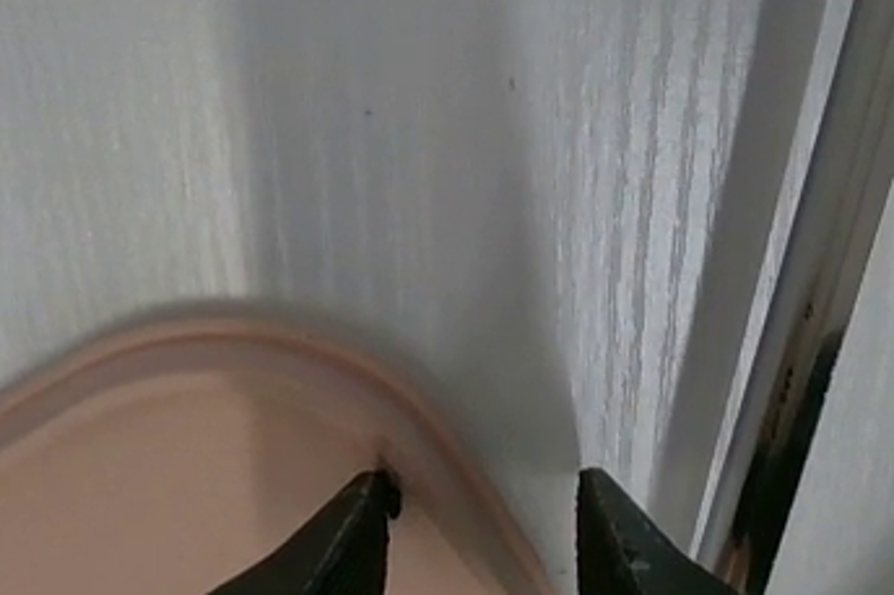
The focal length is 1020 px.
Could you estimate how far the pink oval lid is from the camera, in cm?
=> The range from the camera to the pink oval lid is 15.0cm.
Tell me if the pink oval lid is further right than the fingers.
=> No
